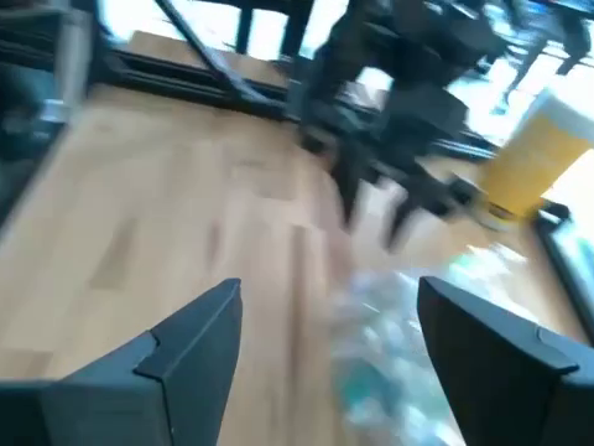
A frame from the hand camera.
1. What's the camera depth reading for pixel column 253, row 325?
423 millimeters
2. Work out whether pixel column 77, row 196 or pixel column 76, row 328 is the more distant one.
pixel column 77, row 196
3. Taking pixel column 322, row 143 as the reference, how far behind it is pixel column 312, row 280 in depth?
79 millimeters
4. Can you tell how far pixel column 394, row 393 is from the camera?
407 millimeters
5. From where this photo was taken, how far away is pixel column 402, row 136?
370 millimeters
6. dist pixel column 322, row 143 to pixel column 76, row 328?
295 millimeters
